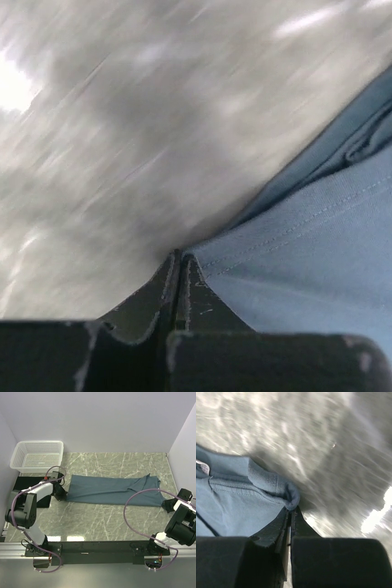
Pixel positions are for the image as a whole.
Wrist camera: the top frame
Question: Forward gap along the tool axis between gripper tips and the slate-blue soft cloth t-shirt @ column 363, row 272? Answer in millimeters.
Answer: 10 mm.

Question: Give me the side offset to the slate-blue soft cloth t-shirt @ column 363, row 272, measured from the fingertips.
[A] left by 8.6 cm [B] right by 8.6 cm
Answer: [B]

